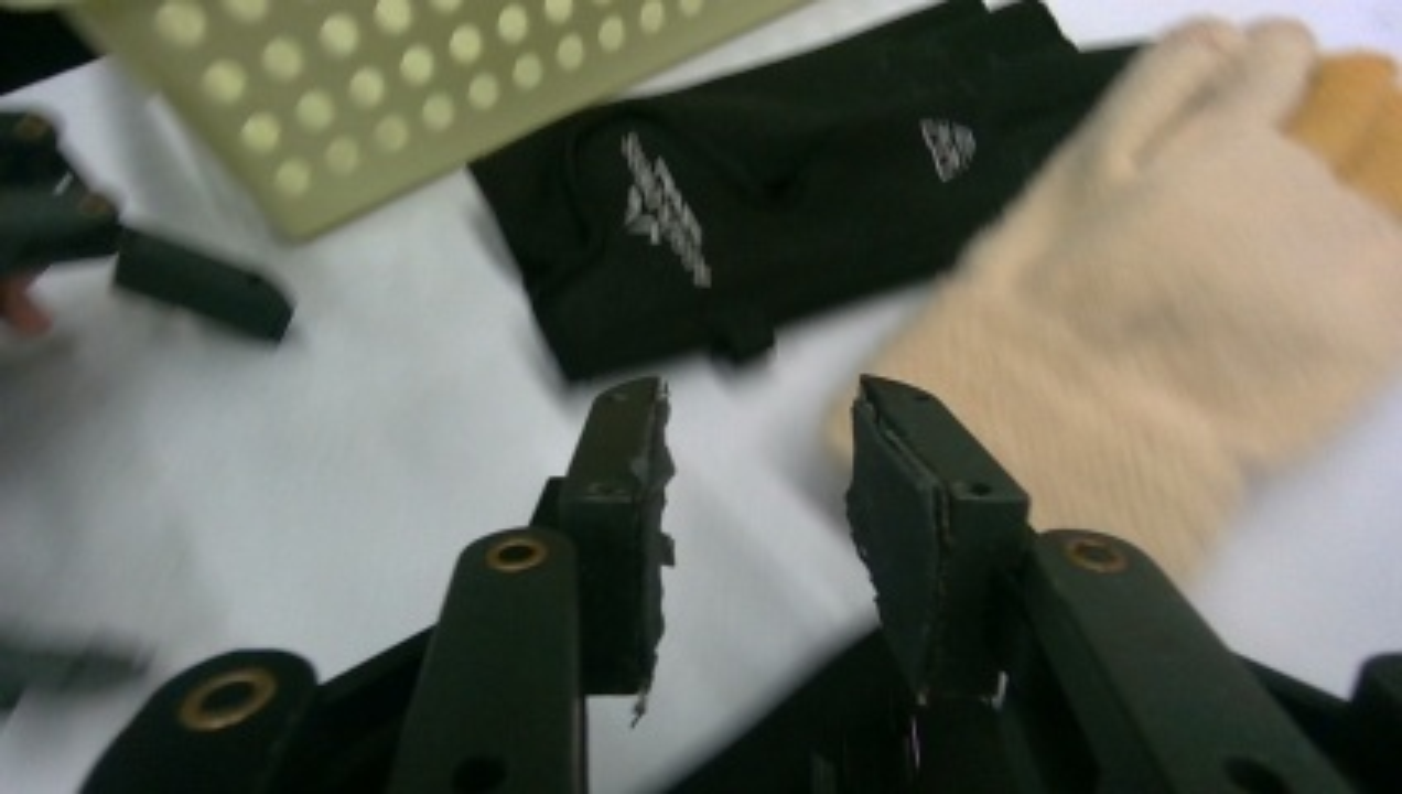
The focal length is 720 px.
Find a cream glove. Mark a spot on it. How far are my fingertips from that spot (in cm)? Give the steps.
Where the fingertips would meet: at (756, 451), depth ≈ 11.2 cm
Cream glove: at (1158, 332), depth ≈ 14.2 cm
Forward = object depth - fingertip depth = 14.2 - 11.2 = 3.0 cm
Right of the fingertips ≈ 8.2 cm
Down from the fingertips ≈ -2.1 cm
Total distance = √(forward² + right² + down²) = √(3.0² + 8.2² + (-2.1)²) = 9.0 cm
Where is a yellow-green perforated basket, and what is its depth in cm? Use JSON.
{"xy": [414, 84], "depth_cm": 19.2}
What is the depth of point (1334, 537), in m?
0.145
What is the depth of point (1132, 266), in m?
0.147
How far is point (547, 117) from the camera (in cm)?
22.5
